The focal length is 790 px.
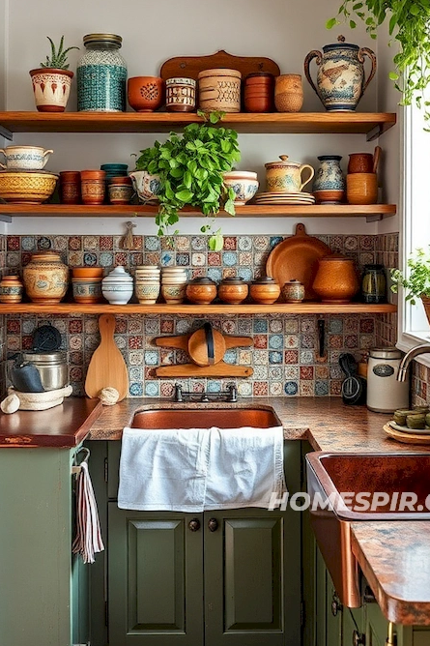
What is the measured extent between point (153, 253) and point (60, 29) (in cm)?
100

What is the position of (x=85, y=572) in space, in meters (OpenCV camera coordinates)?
(-0.45, 0.87, 2.79)

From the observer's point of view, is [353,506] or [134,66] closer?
[353,506]

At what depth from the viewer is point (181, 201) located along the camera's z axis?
2795 mm

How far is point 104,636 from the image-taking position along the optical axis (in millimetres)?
2829

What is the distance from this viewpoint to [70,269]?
10.6 ft

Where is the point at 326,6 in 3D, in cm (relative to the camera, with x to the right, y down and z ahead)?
(46, -130, 320)

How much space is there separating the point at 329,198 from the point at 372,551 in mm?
1707

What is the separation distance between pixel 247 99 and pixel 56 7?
91cm

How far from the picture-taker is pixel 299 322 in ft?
10.8

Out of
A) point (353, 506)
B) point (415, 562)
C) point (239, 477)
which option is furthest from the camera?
point (239, 477)

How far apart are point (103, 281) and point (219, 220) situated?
1.81ft

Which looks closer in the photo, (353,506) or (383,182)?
(353,506)

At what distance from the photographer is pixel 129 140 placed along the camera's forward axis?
127 inches

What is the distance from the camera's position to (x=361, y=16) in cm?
246

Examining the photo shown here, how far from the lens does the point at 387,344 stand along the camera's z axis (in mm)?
3139

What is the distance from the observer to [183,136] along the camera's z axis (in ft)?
10.2

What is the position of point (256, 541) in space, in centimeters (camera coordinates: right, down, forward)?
(14, 76, 279)

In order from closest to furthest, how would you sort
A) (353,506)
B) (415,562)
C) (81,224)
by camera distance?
1. (415,562)
2. (353,506)
3. (81,224)

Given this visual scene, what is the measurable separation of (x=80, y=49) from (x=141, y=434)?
1596mm

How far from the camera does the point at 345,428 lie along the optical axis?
8.90 feet

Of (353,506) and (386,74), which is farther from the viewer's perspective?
(386,74)
